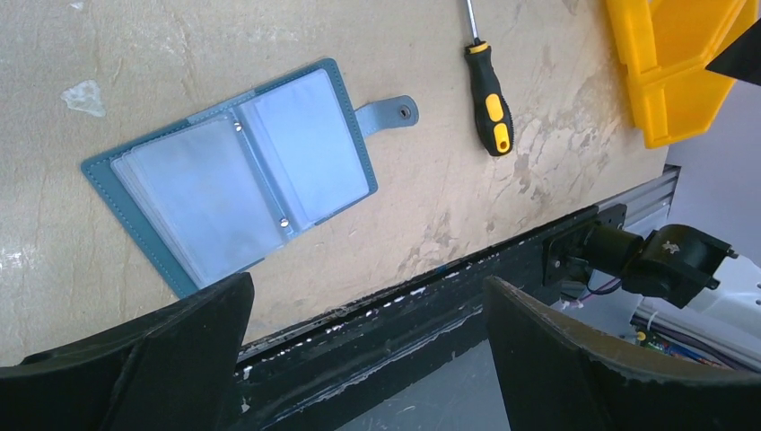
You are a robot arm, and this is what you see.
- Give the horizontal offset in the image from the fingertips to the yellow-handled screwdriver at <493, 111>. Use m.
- Right by 0.101 m
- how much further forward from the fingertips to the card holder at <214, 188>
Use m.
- ~0.086 m
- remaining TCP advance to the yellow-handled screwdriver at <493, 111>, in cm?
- ~20.9 cm
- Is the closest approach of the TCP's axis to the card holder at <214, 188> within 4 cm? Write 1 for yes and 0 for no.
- 0
